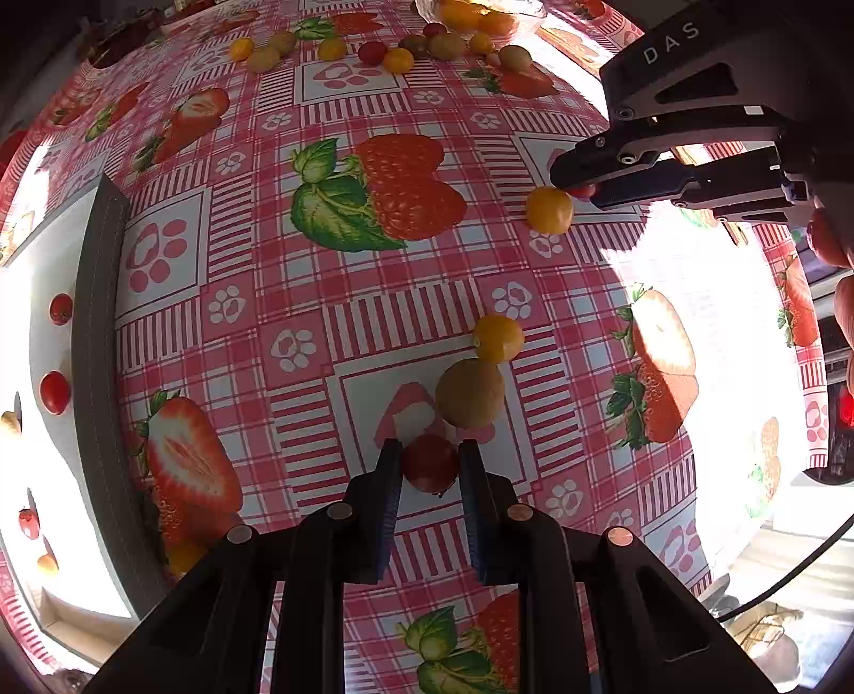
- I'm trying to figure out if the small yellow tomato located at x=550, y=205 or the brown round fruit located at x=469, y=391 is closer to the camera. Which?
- the brown round fruit
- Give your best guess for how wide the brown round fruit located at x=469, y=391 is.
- 2.5 cm
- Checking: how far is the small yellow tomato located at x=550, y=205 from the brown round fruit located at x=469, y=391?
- 9.7 cm
